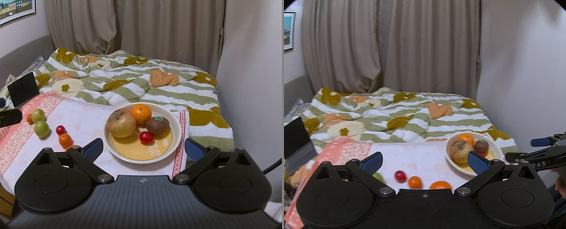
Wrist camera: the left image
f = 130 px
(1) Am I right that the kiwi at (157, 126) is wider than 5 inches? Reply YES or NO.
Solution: NO
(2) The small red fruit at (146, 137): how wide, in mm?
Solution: Around 35 millimetres
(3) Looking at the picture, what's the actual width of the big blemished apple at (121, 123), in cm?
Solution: Around 6.9 centimetres
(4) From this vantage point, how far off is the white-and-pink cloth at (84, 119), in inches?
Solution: Around 15.2 inches
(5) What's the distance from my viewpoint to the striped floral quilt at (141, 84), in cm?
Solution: Around 82.7 centimetres
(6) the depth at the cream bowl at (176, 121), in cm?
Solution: Around 34.1 centimetres
